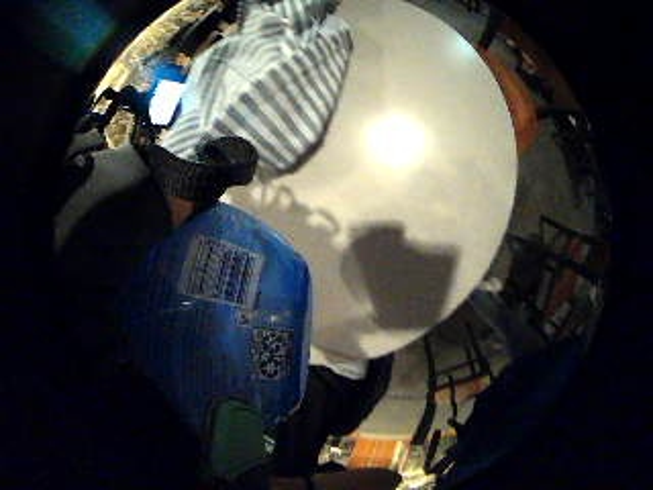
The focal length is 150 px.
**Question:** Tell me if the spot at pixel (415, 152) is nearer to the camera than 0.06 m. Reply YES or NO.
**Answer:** NO

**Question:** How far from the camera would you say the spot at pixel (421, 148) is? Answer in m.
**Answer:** 0.102 m

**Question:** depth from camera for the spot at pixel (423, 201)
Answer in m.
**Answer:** 0.112 m

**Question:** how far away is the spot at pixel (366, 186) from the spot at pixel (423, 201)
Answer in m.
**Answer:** 0.049 m

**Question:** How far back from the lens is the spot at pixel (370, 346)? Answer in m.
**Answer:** 0.155 m

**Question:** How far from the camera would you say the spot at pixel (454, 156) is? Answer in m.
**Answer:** 0.095 m

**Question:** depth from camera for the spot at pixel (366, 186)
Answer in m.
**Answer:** 0.122 m

